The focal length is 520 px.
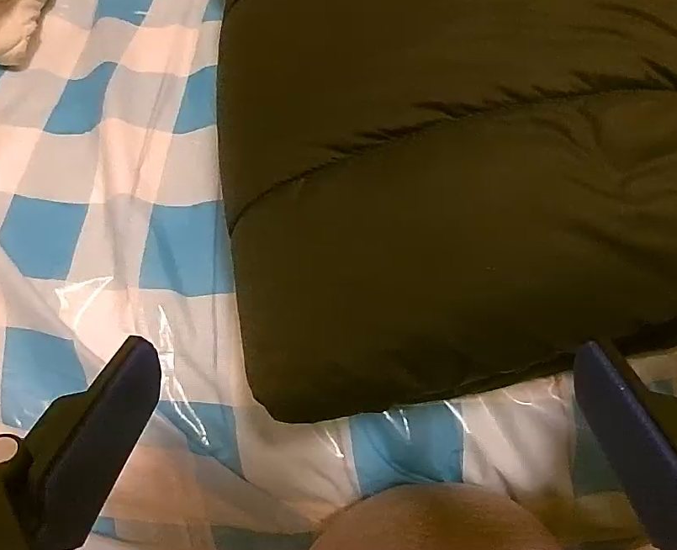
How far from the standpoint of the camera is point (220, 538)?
266 millimetres

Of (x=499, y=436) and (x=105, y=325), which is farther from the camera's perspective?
(x=105, y=325)

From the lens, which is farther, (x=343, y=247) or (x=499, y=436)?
(x=499, y=436)

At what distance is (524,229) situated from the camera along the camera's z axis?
0.137 meters

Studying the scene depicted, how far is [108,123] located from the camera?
308 millimetres

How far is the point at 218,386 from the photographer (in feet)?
0.813

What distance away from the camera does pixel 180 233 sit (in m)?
0.282

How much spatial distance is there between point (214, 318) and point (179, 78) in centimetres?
18.9

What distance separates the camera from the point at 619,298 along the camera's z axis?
5.35 inches

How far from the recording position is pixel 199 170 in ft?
1.000

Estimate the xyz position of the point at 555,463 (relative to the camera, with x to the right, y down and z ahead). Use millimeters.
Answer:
(101, 94, 222)

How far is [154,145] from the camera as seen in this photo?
12.24 inches

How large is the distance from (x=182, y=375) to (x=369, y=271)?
0.461 ft

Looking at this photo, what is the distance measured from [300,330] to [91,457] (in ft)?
0.287

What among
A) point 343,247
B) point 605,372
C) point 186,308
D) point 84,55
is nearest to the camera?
point 605,372

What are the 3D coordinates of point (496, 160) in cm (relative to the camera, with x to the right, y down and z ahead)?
(4.6, -3.3, 14.3)

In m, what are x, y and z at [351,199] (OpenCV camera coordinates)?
(0.004, -0.023, 0.159)

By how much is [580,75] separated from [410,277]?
0.278 feet

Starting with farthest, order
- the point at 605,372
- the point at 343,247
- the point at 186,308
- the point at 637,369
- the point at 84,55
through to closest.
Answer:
1. the point at 84,55
2. the point at 186,308
3. the point at 637,369
4. the point at 343,247
5. the point at 605,372

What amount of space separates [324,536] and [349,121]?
0.184 metres

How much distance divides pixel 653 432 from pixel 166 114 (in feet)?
1.090

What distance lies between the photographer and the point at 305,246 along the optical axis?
6.50 inches

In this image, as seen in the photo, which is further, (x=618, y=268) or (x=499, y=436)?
(x=499, y=436)
